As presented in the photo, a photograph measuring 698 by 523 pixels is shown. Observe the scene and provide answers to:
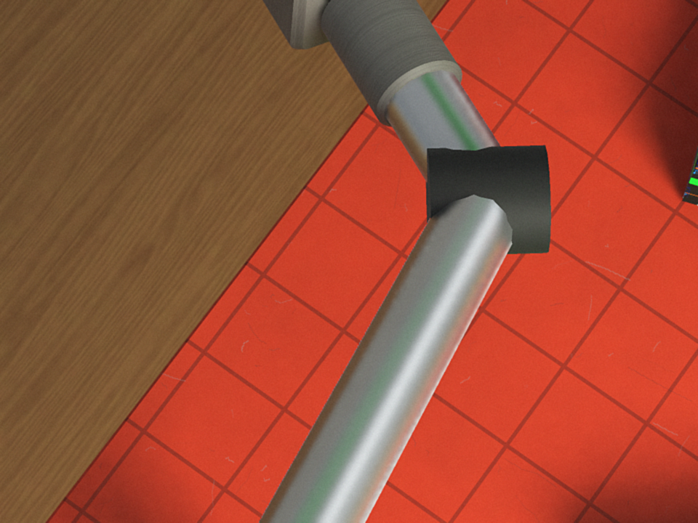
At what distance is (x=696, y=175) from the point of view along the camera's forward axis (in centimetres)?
155.2

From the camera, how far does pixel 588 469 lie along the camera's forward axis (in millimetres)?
1555

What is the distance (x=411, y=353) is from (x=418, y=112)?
15.7cm

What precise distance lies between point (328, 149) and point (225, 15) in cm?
16.3

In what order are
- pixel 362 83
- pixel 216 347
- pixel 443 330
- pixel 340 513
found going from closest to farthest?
pixel 340 513 → pixel 443 330 → pixel 362 83 → pixel 216 347

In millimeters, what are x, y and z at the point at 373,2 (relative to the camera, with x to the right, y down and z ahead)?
(12, -132, 1346)

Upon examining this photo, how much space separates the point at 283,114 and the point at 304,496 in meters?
1.30

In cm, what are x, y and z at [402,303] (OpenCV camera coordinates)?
(2.5, 2.0, 123.5)

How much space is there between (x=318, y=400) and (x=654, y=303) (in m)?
0.21

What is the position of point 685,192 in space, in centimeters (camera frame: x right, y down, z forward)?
(20.2, -4.1, 158.6)

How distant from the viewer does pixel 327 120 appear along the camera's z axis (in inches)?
95.67

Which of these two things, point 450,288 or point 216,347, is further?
point 216,347

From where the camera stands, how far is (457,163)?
4.239 ft

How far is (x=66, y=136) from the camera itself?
242.5 cm

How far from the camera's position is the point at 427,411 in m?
1.56

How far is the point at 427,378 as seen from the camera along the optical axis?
3.991 feet

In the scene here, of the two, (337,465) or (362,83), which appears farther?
(362,83)

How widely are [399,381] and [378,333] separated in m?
0.03

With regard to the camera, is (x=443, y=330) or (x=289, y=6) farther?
(x=289, y=6)

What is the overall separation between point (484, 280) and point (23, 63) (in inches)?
49.28

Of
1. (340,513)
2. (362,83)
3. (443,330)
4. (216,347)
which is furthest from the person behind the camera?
(216,347)

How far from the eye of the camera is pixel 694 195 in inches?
62.39

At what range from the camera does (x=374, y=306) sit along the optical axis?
158.4cm
